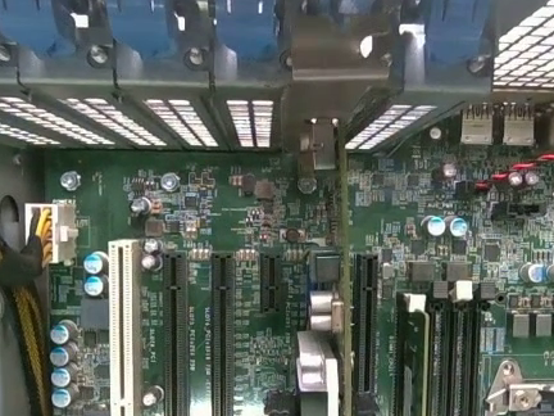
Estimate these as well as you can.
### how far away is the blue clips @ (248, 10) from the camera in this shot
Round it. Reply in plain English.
In camera coordinates, the blue clips @ (248, 10) has a depth of 10 cm.

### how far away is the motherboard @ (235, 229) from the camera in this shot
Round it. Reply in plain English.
In camera coordinates, the motherboard @ (235, 229) has a depth of 22 cm.

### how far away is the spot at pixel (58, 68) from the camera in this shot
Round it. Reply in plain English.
In camera coordinates, the spot at pixel (58, 68) has a depth of 11 cm.

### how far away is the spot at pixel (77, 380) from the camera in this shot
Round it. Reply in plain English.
In camera coordinates, the spot at pixel (77, 380) has a depth of 21 cm.

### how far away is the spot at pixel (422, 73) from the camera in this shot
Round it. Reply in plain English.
In camera coordinates, the spot at pixel (422, 73) has a depth of 11 cm.

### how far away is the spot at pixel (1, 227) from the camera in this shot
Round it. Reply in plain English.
In camera coordinates, the spot at pixel (1, 227) has a depth of 20 cm.

